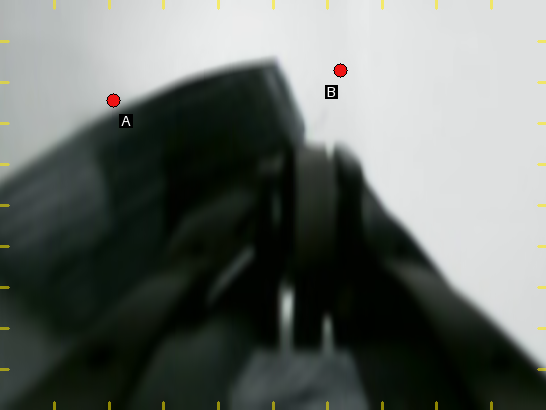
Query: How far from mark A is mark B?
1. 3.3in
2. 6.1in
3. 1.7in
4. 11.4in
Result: 1
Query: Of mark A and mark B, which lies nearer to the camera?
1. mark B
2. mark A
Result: 2
